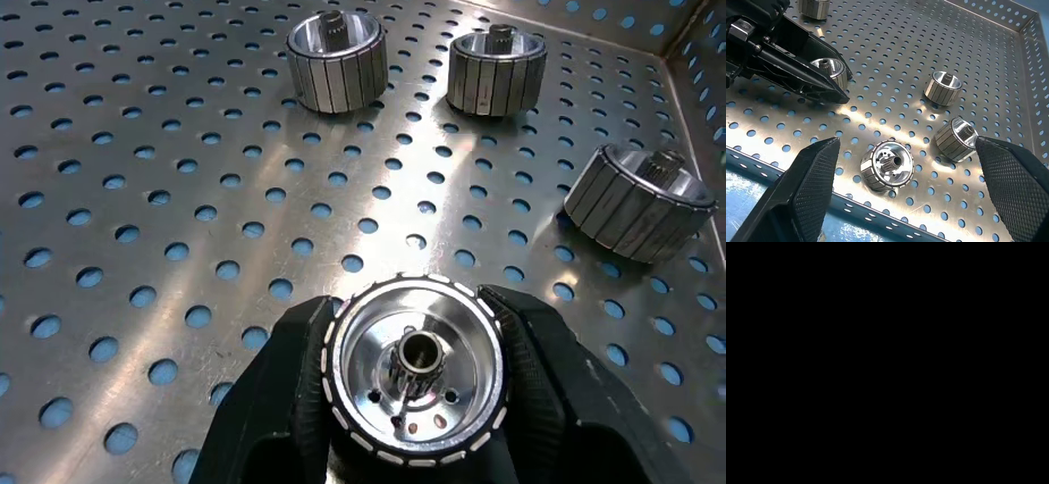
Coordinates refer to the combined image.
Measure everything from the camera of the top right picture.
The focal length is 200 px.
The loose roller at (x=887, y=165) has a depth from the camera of 141 millimetres.
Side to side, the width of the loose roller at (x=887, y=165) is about 39 millimetres.
